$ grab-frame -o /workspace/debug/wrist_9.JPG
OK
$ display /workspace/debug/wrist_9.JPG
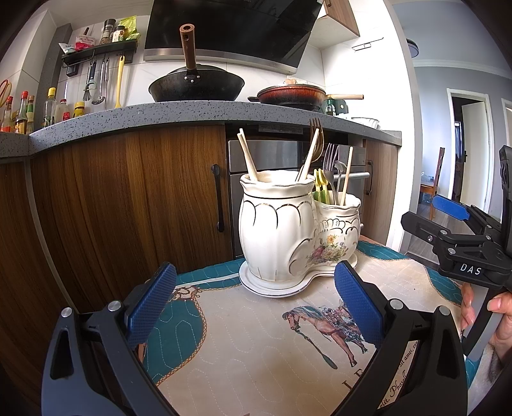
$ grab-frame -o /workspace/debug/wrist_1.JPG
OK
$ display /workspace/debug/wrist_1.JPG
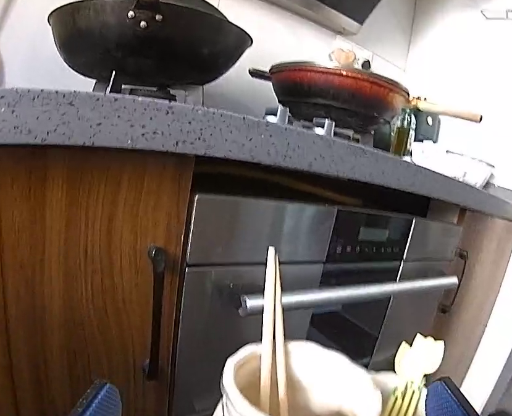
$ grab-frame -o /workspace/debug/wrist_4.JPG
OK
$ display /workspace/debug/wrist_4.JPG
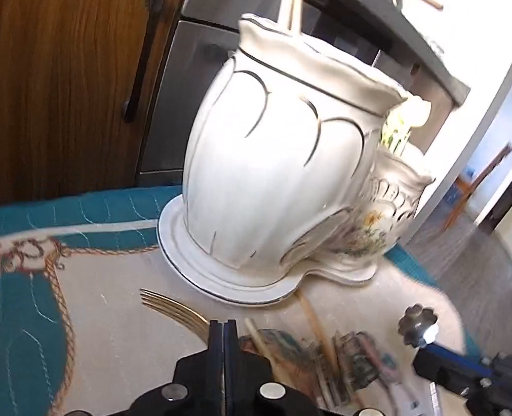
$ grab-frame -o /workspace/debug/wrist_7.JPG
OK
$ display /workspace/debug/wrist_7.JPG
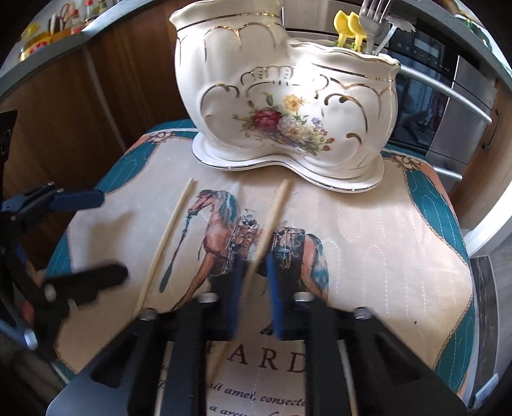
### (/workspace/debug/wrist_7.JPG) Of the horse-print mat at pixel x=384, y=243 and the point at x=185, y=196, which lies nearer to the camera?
the horse-print mat at pixel x=384, y=243

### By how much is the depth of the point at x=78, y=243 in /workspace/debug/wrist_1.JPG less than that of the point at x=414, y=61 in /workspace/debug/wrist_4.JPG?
312 mm

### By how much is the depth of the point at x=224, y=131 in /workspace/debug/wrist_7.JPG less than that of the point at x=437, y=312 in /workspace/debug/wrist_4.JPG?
142 mm

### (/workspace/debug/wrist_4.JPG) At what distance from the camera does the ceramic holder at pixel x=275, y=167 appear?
123 mm

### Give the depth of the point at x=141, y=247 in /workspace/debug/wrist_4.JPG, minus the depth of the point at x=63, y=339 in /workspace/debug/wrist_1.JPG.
-133 mm

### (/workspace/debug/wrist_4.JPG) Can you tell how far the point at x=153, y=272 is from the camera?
182 mm

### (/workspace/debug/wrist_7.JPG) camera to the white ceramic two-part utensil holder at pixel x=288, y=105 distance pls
111 mm

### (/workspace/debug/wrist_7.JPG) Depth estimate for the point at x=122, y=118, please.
410 mm

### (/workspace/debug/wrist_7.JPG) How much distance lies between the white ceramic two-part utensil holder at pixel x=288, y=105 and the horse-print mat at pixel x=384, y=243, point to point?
122 mm

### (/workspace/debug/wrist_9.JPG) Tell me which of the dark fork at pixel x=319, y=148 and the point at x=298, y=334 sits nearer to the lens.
the point at x=298, y=334

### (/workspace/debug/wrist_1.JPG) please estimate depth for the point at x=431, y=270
685 mm

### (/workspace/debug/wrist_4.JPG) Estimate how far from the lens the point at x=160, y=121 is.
366 mm

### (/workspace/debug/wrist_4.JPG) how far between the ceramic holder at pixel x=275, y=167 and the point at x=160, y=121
289 mm

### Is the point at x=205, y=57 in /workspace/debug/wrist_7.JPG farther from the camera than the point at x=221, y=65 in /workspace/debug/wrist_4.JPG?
nope

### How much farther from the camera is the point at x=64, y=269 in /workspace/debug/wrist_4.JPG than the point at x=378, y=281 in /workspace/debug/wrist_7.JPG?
41 mm

